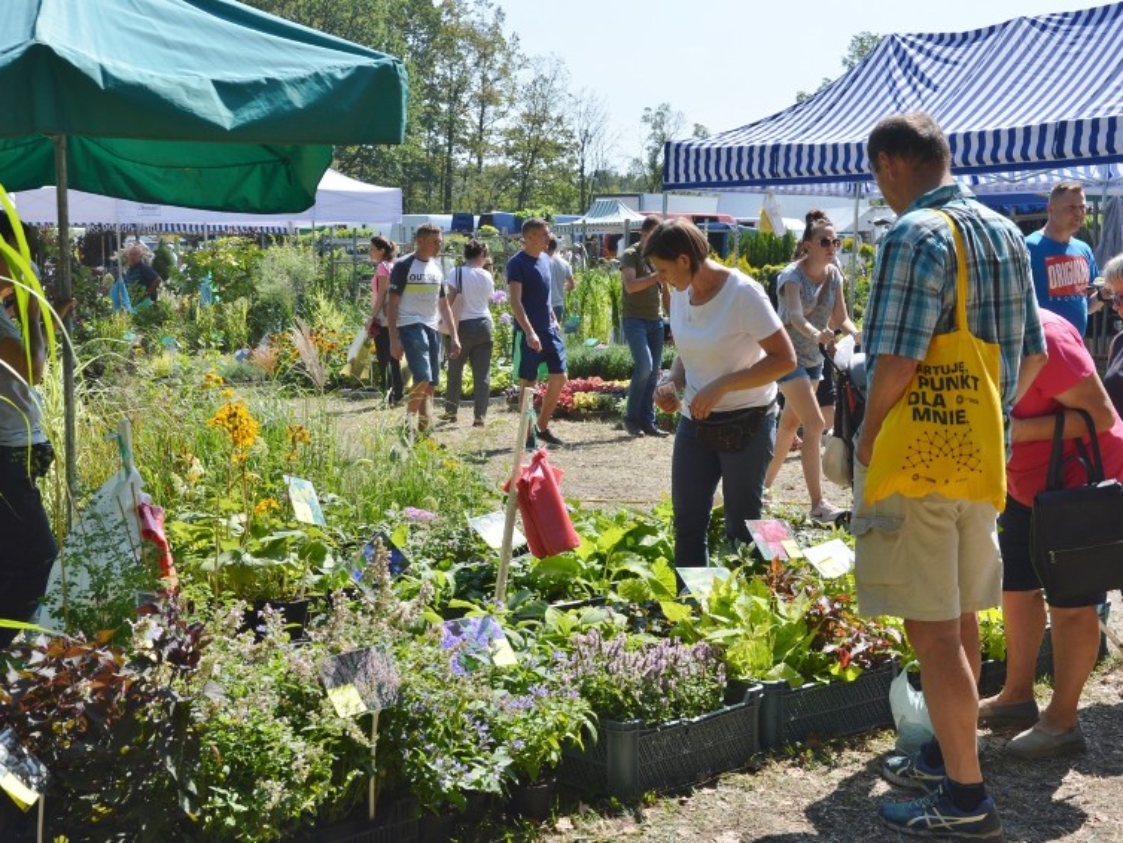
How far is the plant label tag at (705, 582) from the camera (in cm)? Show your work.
Edges: (677, 573), (730, 571)
True size ≈ 19.1 cm
Apparent size = √((730 - 677)² + (573 - 571)²) = 53 px
Focal length ≈ 1290 px
Depth = focal length × true size / apparent size = 1290 × 19.1 / 53 = 464.9 cm
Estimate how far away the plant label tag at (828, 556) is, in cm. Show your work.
Edges: (810, 564), (852, 550)
True size ≈ 16.8 cm
Apparent size = √((852 - 810)² + (564 - 550)²) = 44 px
Depth = focal length × true size / apparent size = 1290 × 16.8 / 44 = 492.5 cm
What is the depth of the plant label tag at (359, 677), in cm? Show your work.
Edges: (326, 693), (397, 672)
True size ≈ 18.2 cm
Apparent size = √((397 - 326)² + (693 - 672)²) = 74 px
Depth = focal length × true size / apparent size = 1290 × 18.2 / 74 = 317.3 cm
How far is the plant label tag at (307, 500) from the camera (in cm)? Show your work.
Edges: (284, 475), (325, 525)
True size ≈ 24.6 cm
Apparent size = √((325 - 284)² + (525 - 475)²) = 65 px
Depth = focal length × true size / apparent size = 1290 × 24.6 / 65 = 488.2 cm
